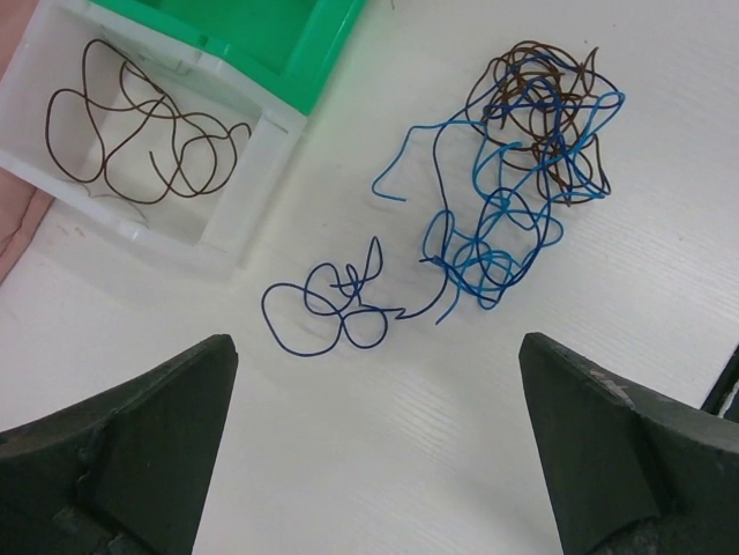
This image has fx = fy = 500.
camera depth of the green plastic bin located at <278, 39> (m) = 0.370
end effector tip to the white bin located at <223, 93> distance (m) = 0.251
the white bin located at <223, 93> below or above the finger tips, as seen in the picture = above
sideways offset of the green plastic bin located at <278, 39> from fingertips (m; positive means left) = +0.074
